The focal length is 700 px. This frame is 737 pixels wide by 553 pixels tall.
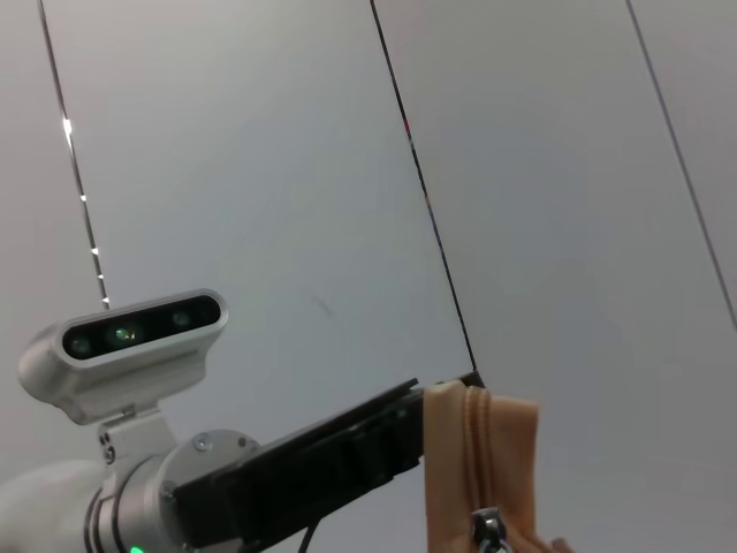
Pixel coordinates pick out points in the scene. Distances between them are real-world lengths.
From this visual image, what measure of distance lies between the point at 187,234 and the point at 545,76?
42.4cm

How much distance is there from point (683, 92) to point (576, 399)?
0.320m

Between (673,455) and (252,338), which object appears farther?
(252,338)

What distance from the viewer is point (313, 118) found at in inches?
34.16

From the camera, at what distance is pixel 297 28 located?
0.882 m

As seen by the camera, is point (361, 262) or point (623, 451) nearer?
point (623, 451)

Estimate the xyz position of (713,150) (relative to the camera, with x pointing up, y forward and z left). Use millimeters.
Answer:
(101, 555, -266)

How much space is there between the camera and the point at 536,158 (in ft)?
2.410

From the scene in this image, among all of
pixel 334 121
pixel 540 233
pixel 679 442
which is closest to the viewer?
pixel 679 442

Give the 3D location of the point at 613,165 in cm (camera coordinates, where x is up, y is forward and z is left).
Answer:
(10.3, 64.0, -21.6)

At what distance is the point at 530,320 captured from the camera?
77.9 cm

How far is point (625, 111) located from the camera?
2.072 ft

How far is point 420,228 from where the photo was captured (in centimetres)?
88.8

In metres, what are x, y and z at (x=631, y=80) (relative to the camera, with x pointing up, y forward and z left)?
(0.177, 0.628, -0.228)

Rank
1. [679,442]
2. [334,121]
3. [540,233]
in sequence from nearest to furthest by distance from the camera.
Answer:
[679,442] → [540,233] → [334,121]

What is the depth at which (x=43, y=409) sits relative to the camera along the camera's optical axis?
71.5 centimetres

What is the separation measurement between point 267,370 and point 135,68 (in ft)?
1.242

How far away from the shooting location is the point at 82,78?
0.787 m

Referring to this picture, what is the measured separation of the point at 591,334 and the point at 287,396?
0.340m

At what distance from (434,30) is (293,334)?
0.408m

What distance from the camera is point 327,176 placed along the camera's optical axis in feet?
2.823

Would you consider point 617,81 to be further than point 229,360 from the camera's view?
No

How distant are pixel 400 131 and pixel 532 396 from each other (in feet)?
1.220
